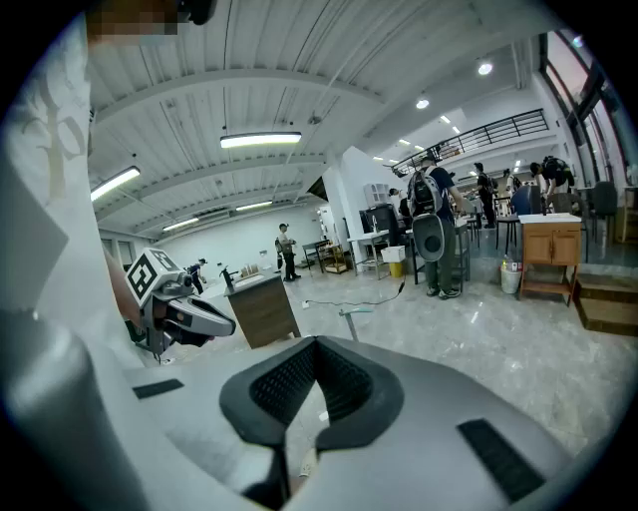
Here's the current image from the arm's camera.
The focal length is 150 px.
Guess how far the spot at (396,217) is from the lens. Tell me briefly.
Answer: Somewhere near 3.03 m.
In the actual world, the spot at (253,261) is how far from the spot at (291,164)? Answer in a sentence.
Answer: It's about 3.16 m.
Which one is deeper in the image, the spot at (223,262) or the spot at (342,282)? Answer in a sentence.
Answer: It's the spot at (223,262).
nearer the camera? the spot at (276,302) or the spot at (253,261)
Answer in a sentence.
Answer: The closer one is the spot at (276,302).
For the spot at (291,164) and the spot at (384,319), whose distance to the camera is larger? Answer in a sentence.
Answer: The more distant is the spot at (291,164).
